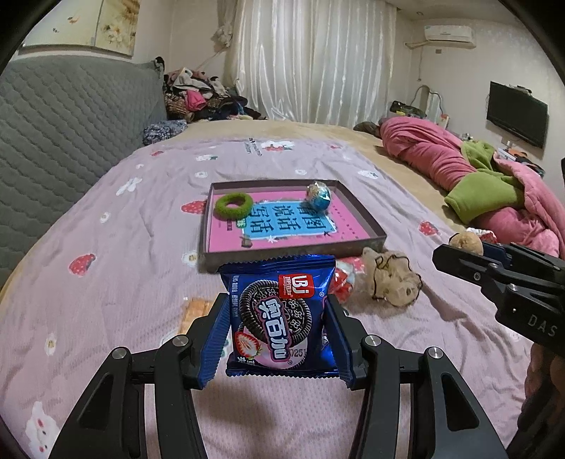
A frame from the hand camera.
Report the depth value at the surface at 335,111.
94.6 inches.
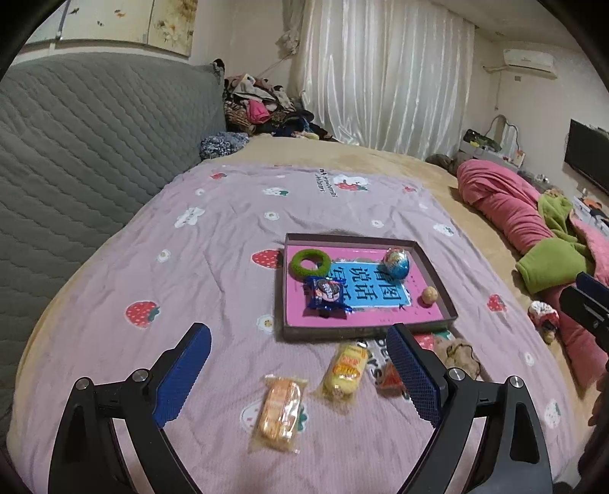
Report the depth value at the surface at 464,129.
87.1 inches.
